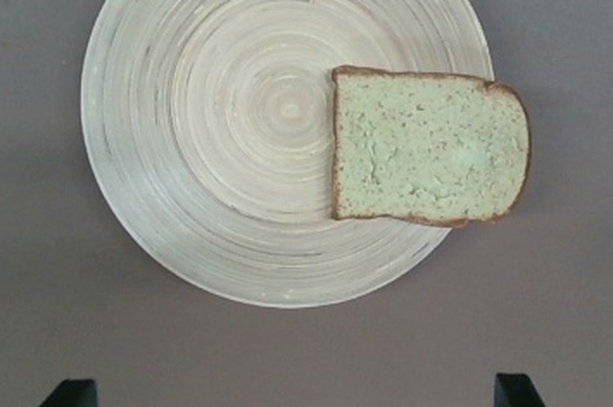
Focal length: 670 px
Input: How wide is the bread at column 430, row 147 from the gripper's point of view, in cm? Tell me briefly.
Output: About 14.0 cm.
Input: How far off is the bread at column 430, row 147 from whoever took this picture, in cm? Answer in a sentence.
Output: The bread at column 430, row 147 sits about 48.3 cm away.
